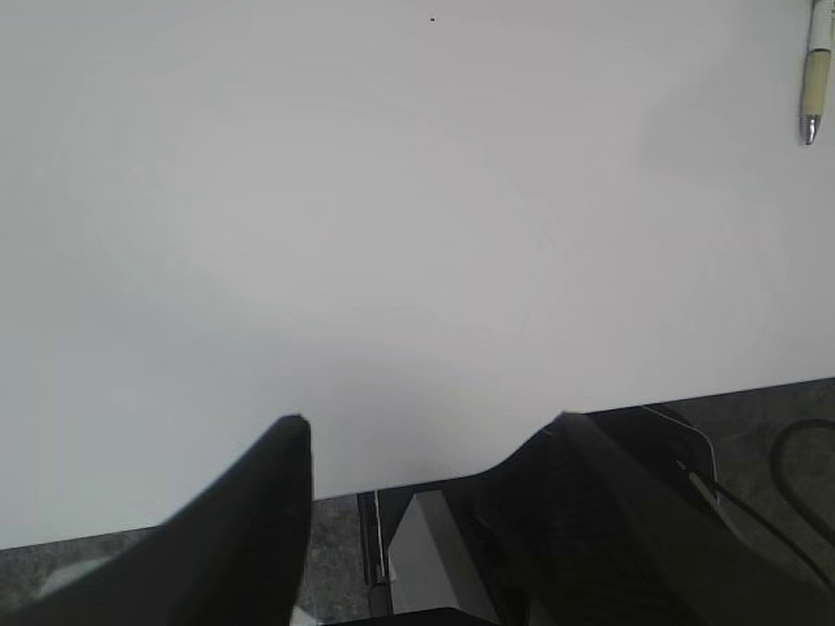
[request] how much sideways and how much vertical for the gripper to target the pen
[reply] right: 0.222 meters and up: 0.066 meters
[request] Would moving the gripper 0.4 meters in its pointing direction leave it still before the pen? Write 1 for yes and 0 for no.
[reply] 0
